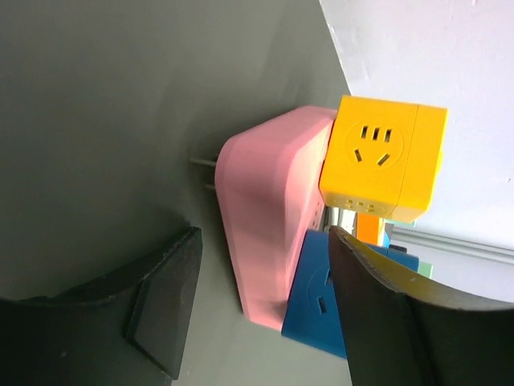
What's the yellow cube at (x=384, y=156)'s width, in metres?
0.057

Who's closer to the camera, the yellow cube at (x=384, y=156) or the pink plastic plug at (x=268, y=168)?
pink plastic plug

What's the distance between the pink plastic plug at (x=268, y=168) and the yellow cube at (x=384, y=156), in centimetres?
7.4

